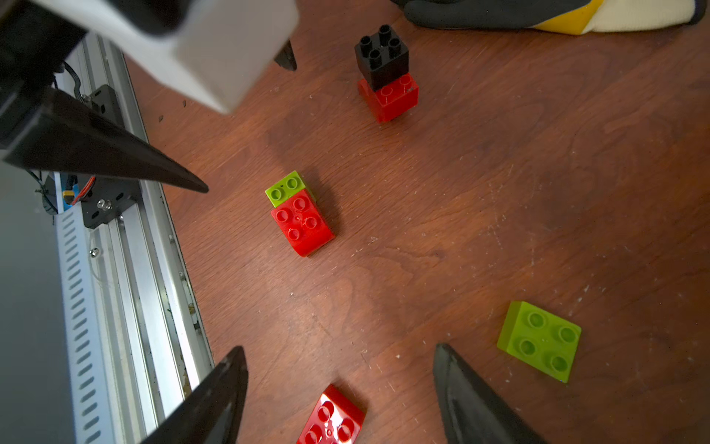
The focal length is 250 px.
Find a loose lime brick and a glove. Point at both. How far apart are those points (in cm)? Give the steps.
Loose lime brick: pixel (540, 340), depth ≈ 14.8 cm
Glove: pixel (537, 15), depth ≈ 20.7 cm
Difference across the image ≈ 22.9 cm
Depth difference = 20.7 − 14.8 = 5.9 cm
Total distance = √(difference across the image² + depth difference²) = √(22.9² + 5.9²) = 23.6 cm
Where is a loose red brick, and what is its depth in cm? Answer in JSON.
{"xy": [333, 417], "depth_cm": 16.2}
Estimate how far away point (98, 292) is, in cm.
25.1
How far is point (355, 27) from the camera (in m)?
0.265
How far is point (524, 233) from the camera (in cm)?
18.1
